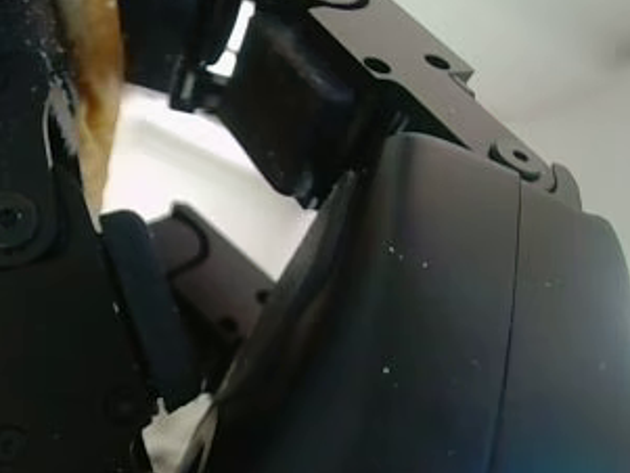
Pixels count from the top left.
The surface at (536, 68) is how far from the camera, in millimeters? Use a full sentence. The depth of the surface at (536, 68) is 3753 mm.
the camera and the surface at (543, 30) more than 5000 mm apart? No.
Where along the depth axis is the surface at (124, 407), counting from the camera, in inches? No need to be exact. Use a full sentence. The surface at (124, 407) is at a depth of 3 in.
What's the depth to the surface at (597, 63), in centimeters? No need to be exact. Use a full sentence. The depth of the surface at (597, 63) is 359 cm.
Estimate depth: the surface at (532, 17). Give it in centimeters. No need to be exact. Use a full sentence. From the viewpoint of this photo, the surface at (532, 17) is 339 cm away.
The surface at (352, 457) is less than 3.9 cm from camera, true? No.
